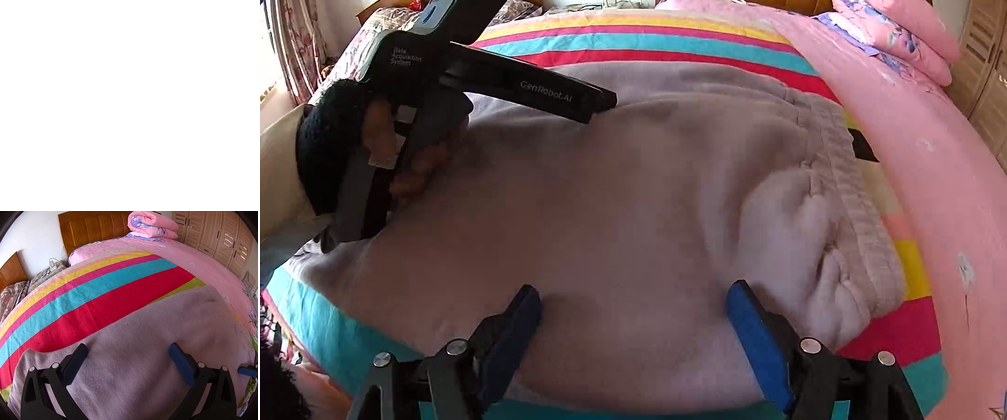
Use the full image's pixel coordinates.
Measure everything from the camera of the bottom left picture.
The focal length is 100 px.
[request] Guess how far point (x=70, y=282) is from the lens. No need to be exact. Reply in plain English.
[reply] Seen from the camera, point (x=70, y=282) lies at a depth of 203mm.
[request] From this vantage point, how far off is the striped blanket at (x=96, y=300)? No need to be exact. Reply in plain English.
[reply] The camera sees the striped blanket at (x=96, y=300) at a depth of 166mm.
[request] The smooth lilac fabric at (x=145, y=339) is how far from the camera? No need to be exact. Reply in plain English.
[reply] The smooth lilac fabric at (x=145, y=339) is at a depth of 109mm.
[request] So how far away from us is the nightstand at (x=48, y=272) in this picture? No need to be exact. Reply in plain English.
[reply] Along the camera's viewing axis, the nightstand at (x=48, y=272) is 726mm out.
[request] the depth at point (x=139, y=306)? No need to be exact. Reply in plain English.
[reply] The depth at point (x=139, y=306) is 159mm.
